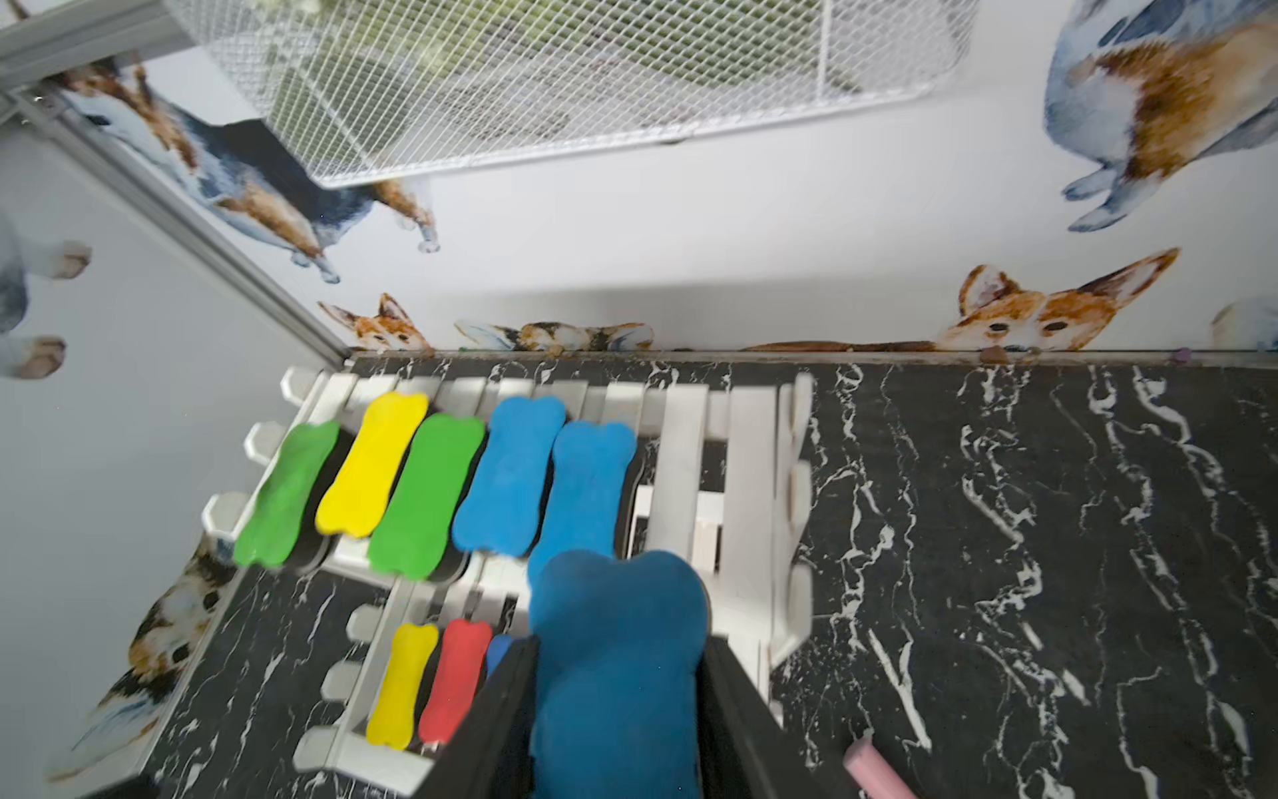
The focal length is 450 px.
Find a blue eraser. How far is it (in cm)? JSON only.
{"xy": [499, 514], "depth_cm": 18.9}
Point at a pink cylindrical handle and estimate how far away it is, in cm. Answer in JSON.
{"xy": [867, 767], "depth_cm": 6.1}
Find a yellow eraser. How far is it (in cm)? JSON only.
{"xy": [353, 506], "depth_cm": 20.9}
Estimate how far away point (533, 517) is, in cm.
18.6
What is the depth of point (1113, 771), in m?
0.313
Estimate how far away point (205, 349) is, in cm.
61.4
